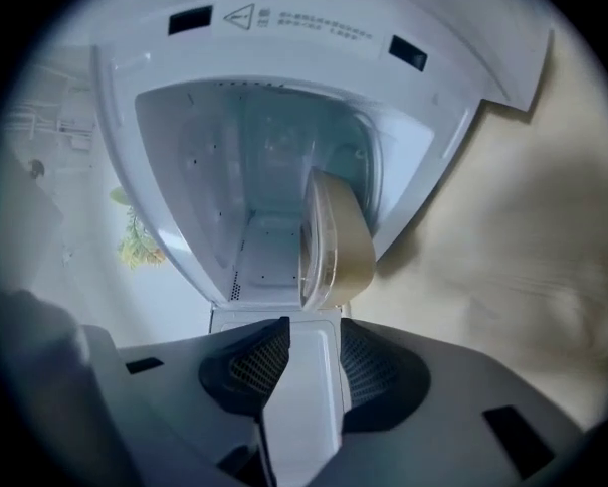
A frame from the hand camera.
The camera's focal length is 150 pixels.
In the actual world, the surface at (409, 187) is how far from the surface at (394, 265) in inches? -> 3.9 inches.
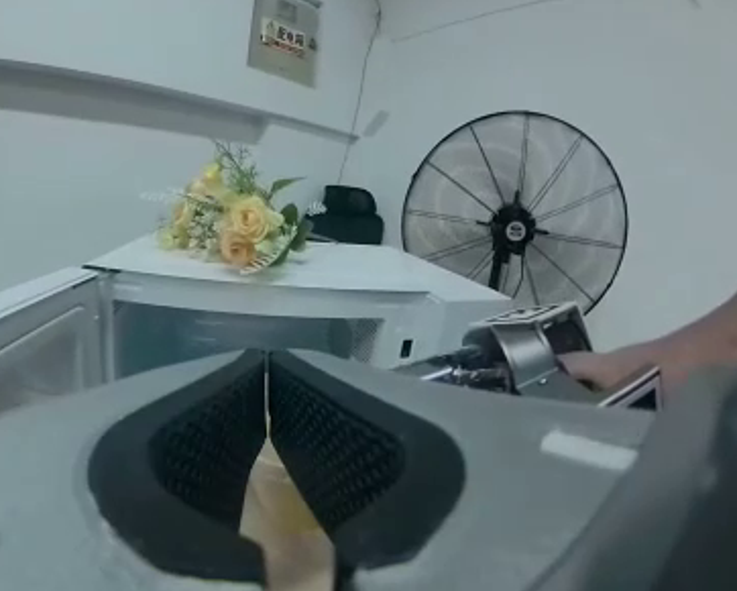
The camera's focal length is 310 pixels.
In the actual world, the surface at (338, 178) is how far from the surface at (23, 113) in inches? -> 64.7 inches.
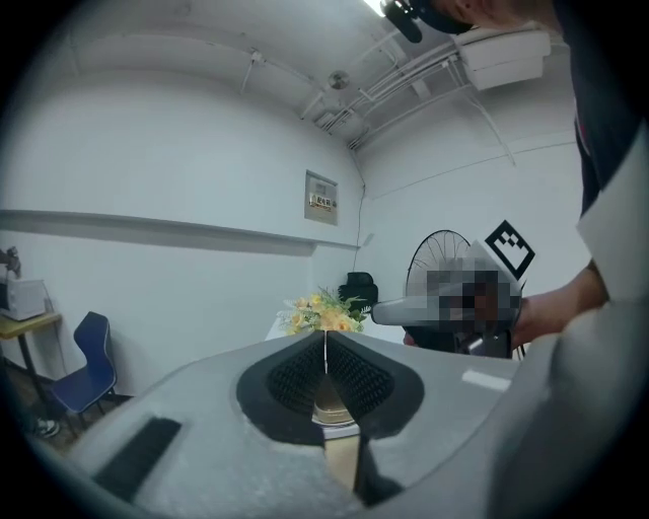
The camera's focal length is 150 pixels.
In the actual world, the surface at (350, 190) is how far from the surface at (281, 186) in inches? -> 37.6 inches.
